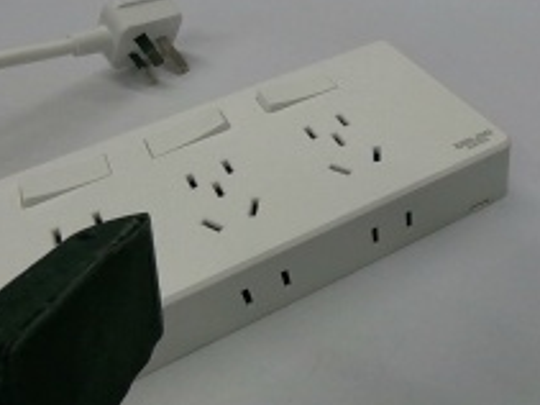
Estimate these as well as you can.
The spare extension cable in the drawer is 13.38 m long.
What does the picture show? A white power strip with rocker switches lies on a pale surface, with a white plug behind it and a dark gripper finger at the lower left.
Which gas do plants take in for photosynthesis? Plants take in carbon dioxide for photosynthesis.
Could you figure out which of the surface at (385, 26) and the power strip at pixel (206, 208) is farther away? The surface at (385, 26)
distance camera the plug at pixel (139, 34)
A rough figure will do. 277 millimetres
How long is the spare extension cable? The spare extension cable is 13.38 m long.
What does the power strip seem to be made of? White plastic
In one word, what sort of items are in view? Electrical
